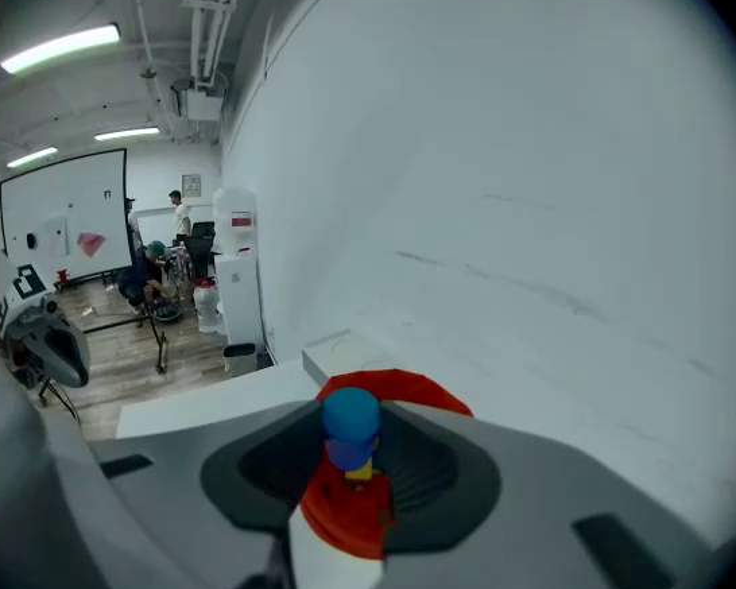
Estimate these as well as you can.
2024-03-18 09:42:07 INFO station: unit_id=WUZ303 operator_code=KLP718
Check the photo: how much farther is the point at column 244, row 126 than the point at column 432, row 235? By about 99 cm.
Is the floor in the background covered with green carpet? No, it is not.
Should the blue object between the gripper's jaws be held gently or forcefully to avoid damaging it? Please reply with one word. Gently
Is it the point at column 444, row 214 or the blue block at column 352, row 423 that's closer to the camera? The blue block at column 352, row 423, by the look of it.
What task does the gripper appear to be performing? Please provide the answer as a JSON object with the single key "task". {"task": "grasping or handling a small blue object over a red item on a white surface"}
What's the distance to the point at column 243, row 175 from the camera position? I'd estimate 141 cm.
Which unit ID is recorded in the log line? The unit ID is WUZ303.
